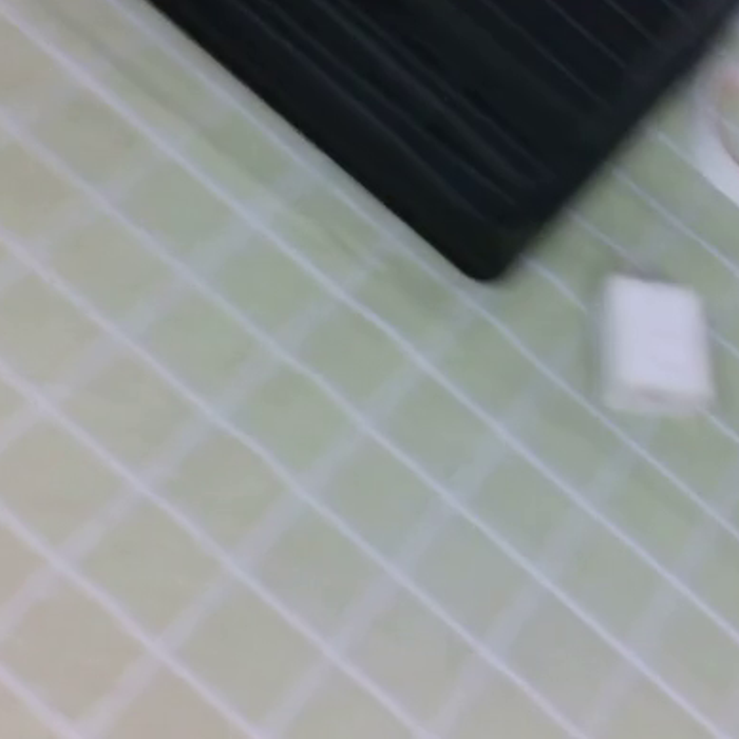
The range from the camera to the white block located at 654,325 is 51.8cm.
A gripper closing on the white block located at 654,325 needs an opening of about 4.9cm.
